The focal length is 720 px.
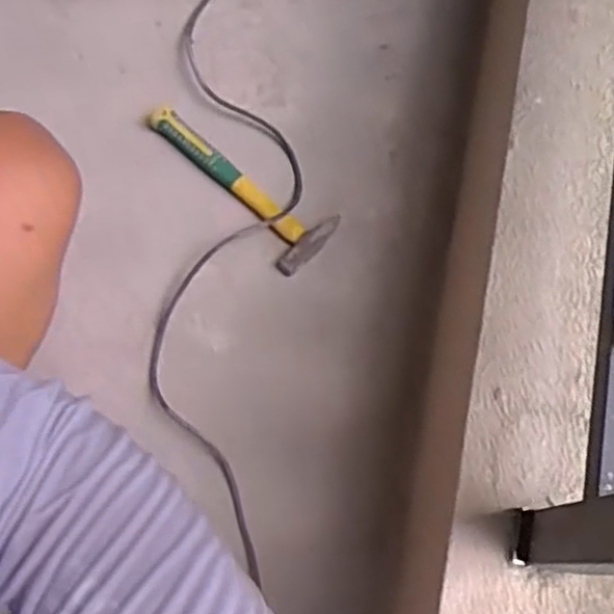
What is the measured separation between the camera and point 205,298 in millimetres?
866

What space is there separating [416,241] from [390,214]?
0.05m

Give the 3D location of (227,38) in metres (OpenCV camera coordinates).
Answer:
(-0.108, -0.359, 0.998)

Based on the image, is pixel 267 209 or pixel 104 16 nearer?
pixel 267 209

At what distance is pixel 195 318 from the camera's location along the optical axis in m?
0.86

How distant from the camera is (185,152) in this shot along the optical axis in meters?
0.93

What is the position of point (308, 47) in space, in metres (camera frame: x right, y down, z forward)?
(0.001, -0.347, 0.999)

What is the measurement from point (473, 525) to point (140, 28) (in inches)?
30.43

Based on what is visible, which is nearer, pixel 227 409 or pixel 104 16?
pixel 227 409

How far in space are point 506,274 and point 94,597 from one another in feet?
1.63

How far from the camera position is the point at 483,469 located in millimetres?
599

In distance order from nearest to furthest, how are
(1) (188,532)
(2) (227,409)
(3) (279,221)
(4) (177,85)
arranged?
(1) (188,532) < (2) (227,409) < (3) (279,221) < (4) (177,85)

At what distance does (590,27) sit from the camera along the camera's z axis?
762 millimetres

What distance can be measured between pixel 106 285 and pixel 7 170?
44.7 cm

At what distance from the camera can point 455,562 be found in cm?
57.1

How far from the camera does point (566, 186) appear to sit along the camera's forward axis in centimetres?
69.9

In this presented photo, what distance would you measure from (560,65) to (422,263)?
0.27 m

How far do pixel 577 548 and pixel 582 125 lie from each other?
42.8 centimetres

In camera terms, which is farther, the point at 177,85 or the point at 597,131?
the point at 177,85

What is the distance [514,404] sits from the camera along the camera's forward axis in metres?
0.62

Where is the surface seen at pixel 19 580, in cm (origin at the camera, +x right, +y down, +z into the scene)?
(-11.5, 10.9, 28.0)

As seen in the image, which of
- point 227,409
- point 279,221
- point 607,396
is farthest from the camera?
point 279,221

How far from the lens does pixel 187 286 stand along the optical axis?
2.871ft
